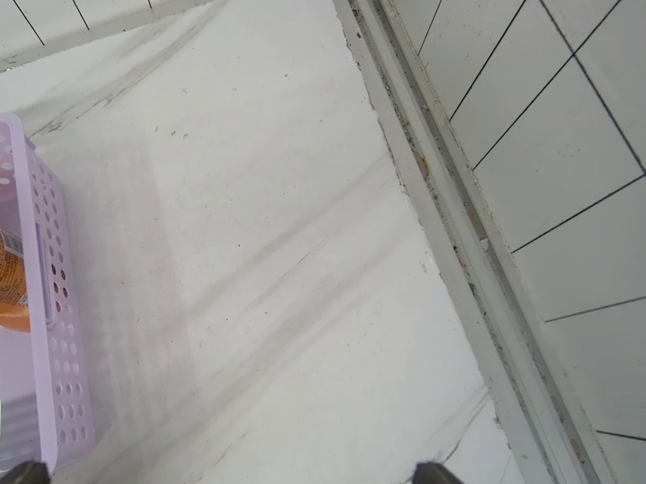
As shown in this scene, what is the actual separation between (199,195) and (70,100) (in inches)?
7.13

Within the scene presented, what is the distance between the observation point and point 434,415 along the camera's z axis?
0.964 ft

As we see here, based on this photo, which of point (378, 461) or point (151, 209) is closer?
point (378, 461)

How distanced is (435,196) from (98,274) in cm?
30.6

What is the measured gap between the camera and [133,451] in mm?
256

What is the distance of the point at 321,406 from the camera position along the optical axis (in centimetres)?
28.5

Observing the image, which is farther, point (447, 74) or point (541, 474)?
point (447, 74)

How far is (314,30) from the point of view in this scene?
1.317 ft

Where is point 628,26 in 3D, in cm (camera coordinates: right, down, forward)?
(16.2, -11.0, 26.6)

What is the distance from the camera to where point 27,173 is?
23.6 cm

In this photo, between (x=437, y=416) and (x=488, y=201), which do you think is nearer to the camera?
(x=437, y=416)

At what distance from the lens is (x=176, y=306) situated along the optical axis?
0.969 ft

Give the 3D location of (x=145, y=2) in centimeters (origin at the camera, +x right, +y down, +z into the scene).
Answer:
(-19.6, -24.7, 39.7)

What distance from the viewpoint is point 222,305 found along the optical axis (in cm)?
30.0

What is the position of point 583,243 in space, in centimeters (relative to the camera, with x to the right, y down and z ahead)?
(17.9, 0.3, 32.4)

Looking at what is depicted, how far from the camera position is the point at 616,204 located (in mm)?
295

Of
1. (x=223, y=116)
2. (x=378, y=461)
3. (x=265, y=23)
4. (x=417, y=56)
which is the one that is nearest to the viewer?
(x=378, y=461)

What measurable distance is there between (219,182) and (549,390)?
319 millimetres

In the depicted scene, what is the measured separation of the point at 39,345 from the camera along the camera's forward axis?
0.646 feet

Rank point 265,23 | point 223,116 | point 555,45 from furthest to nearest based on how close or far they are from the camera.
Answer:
point 265,23
point 223,116
point 555,45

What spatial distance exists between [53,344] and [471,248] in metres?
0.349

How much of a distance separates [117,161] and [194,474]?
0.268 meters

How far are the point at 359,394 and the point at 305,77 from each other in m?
0.274
